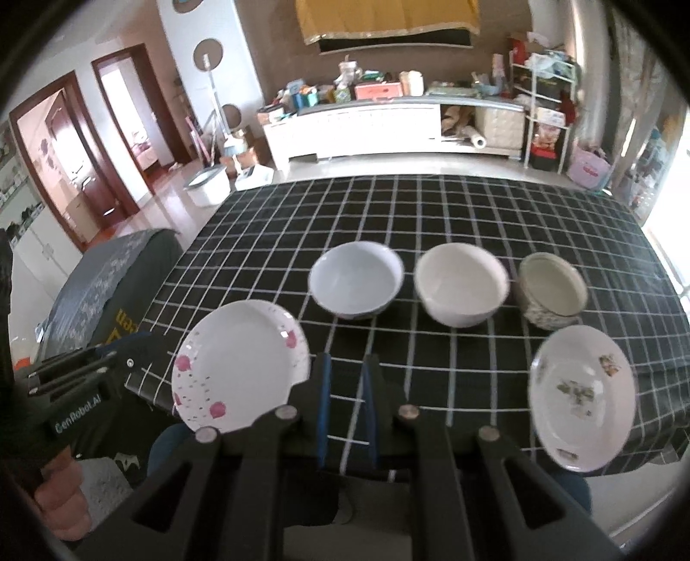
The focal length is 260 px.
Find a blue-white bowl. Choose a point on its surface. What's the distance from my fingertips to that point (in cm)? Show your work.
Where the fingertips would meet: at (348, 365), depth ≈ 12.9 cm
Blue-white bowl: at (355, 285), depth ≈ 36.2 cm
Ahead = object depth − fingertip depth = 36.2 − 12.9 = 23.3 cm
Right of the fingertips ≈ 1.2 cm
Down from the fingertips ≈ -4.8 cm
Distance = √(ahead² + right² + down²) = √(23.3² + 1.2² + (-4.8)²) = 23.8 cm
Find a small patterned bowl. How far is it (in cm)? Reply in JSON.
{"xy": [552, 289], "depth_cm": 26.0}
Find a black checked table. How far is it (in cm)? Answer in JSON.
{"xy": [474, 207], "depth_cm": 45.1}
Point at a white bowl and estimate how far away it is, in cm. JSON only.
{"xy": [461, 282], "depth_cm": 32.3}
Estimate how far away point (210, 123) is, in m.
1.721
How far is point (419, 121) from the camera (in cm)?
135.3
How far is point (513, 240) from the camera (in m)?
0.383
